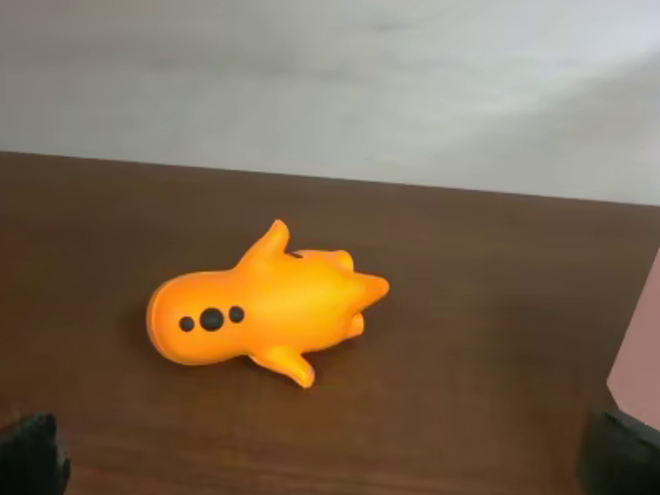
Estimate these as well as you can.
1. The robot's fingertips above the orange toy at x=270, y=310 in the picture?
no
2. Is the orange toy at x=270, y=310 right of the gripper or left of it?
left
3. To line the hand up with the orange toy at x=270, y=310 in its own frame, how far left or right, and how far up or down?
3.3 cm to the left / 10.4 cm down
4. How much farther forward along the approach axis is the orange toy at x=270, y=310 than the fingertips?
approximately 20.2 cm
